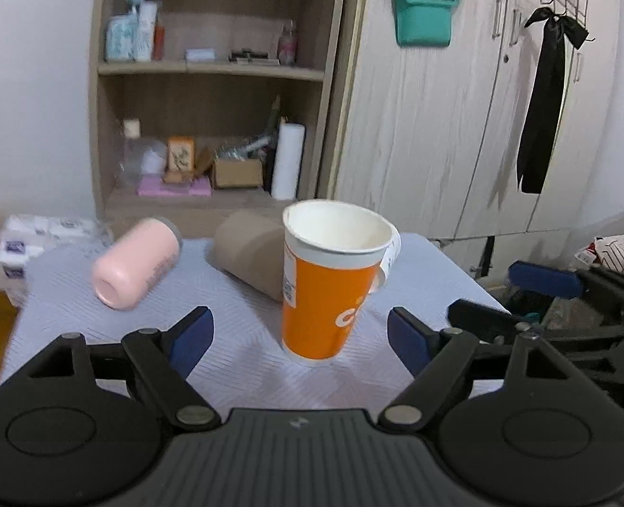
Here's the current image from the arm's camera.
the wardrobe at (458, 127) camera depth (millimeters):
751
farther target (the beige cup at (250, 253), the spot at (216, 385)):
beige cup at (250, 253)
the white-clothed table at (70, 317) depth from viewpoint (millimeters):
298
the pink cup at (134, 262) range from camera (millimeters):
322
estimated depth of the spot at (534, 155) (millimeters):
733
depth reading for the orange paper cup at (326, 288) (millimeters):
262
